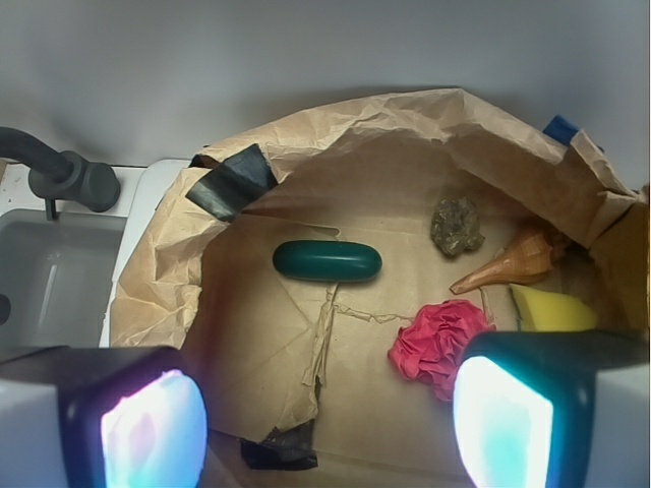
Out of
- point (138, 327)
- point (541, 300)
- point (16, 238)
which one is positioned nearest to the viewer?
point (138, 327)

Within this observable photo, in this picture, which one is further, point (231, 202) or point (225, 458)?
point (225, 458)

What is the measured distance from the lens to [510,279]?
0.210 meters

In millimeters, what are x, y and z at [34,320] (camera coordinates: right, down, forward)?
(-291, 76, 333)

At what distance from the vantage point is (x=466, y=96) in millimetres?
148

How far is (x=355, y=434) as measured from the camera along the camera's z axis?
0.206m

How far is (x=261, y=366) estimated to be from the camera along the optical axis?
0.726ft

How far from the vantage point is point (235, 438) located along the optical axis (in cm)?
21.2

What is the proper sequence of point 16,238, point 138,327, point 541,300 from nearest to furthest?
point 138,327, point 541,300, point 16,238

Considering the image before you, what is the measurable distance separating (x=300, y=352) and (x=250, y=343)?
3.5cm

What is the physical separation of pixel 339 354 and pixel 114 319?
13.5 centimetres

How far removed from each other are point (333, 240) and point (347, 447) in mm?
135

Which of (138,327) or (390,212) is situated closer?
(138,327)

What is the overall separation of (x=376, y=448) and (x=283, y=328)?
95 millimetres

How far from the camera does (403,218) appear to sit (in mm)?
238

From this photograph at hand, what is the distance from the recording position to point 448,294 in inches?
8.75

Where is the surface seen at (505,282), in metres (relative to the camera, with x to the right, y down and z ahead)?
(0.127, 0.021, 0.213)

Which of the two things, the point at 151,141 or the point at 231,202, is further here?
the point at 151,141

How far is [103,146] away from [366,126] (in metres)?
0.224

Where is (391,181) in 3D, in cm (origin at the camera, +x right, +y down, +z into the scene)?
(5.5, -4.6, 22.7)

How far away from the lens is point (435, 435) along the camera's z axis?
0.201 metres

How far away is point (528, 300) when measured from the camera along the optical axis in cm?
19.1

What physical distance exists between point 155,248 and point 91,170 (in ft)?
0.580
